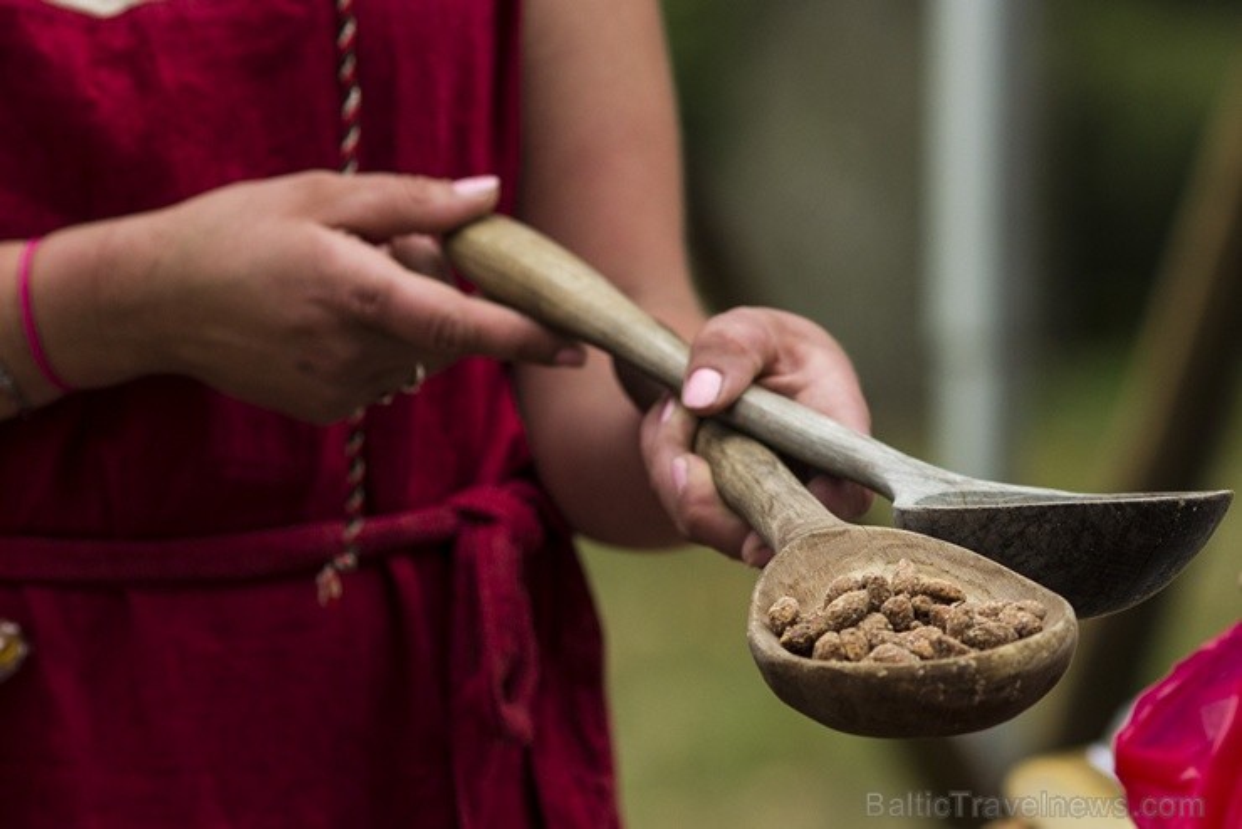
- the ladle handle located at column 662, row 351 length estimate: 0.19 metres
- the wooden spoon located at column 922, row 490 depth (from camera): 0.83 metres
